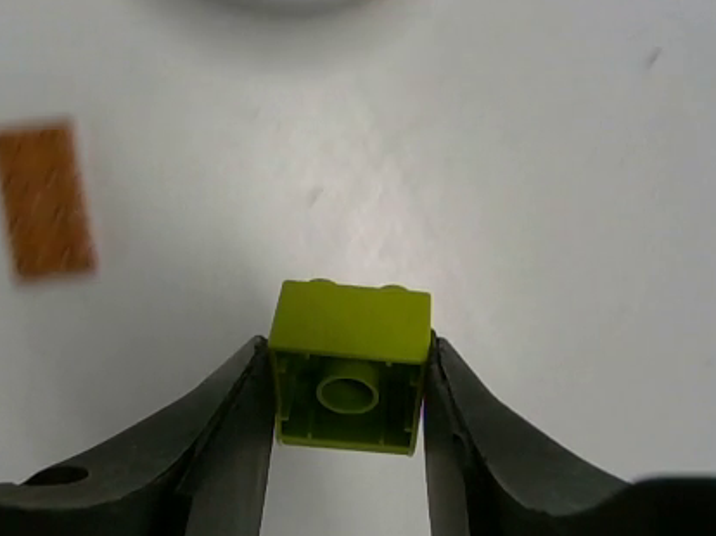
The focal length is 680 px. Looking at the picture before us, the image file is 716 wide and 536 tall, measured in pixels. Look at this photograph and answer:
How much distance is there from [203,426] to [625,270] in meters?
0.274

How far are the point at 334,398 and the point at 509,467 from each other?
6.8 cm

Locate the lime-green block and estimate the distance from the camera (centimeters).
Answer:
(351,367), 13.6 centimeters

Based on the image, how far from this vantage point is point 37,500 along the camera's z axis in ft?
0.204

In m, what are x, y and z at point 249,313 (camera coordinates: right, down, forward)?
(-0.047, 0.020, 0.300)

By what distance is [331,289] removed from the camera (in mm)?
142

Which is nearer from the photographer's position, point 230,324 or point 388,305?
point 388,305

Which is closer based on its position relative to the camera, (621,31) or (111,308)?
(111,308)

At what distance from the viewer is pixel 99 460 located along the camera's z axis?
83 mm

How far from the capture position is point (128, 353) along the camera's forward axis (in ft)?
0.963

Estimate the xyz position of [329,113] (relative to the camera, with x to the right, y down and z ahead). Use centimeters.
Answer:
(-1.3, -6.9, 30.5)

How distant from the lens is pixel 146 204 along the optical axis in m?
0.295

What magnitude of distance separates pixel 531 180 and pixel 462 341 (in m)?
0.082

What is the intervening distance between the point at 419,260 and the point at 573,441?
11.5cm

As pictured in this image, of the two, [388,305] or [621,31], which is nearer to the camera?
[388,305]

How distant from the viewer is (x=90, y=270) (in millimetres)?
285

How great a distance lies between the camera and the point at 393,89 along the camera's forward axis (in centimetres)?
30.9

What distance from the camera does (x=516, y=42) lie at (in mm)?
316
